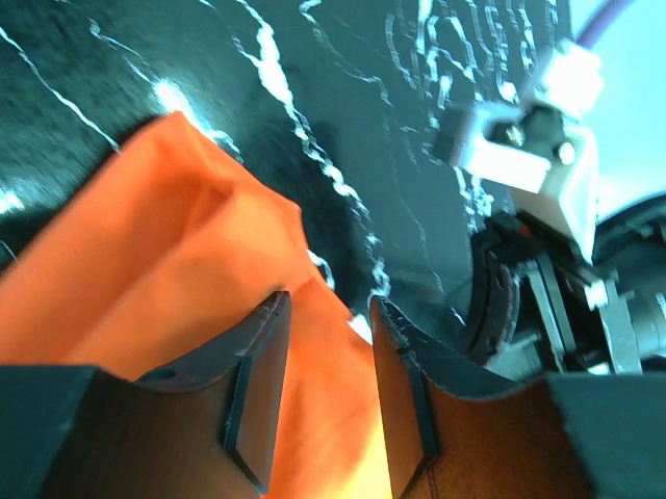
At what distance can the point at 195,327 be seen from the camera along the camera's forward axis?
0.136 meters

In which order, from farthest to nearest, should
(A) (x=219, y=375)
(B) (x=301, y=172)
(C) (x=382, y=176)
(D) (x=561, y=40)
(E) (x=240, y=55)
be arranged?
1. (D) (x=561, y=40)
2. (C) (x=382, y=176)
3. (B) (x=301, y=172)
4. (E) (x=240, y=55)
5. (A) (x=219, y=375)

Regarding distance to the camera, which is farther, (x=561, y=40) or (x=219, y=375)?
(x=561, y=40)

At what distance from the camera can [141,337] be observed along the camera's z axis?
126mm

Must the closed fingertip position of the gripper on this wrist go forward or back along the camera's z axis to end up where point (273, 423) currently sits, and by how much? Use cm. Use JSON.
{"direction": "back", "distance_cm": 3.4}

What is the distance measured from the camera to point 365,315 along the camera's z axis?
22.1cm

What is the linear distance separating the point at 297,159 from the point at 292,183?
1.0 centimetres

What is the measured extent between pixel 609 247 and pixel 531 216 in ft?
0.129

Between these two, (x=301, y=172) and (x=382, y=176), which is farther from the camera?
(x=382, y=176)

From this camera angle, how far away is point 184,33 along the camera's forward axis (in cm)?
13.0

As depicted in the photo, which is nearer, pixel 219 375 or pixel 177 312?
pixel 219 375

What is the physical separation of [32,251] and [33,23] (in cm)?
5.8

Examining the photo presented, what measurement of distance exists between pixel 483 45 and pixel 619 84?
12.65 inches

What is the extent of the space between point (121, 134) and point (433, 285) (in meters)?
0.209

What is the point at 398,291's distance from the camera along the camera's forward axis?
0.798 feet

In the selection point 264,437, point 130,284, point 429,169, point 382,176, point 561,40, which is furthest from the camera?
point 561,40

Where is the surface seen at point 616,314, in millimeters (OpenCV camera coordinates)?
(106, 23, 151)

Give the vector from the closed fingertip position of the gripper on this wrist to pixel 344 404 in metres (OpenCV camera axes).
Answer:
(0.007, 0.051, 0.038)

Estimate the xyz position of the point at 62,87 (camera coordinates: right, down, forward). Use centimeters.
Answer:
(-7.4, -4.5, 10.9)

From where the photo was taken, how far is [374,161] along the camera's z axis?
8.26 inches

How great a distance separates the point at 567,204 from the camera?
0.151 m

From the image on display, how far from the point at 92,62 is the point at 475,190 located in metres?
0.256

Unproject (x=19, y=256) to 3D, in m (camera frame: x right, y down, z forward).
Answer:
(-0.084, 0.001, 0.106)

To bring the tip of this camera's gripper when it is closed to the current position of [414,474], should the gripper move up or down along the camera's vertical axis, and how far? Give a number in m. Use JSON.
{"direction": "down", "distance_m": 0.022}

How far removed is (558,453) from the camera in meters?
0.034

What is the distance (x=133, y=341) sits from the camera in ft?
0.409

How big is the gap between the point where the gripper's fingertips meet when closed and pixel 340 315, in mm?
42
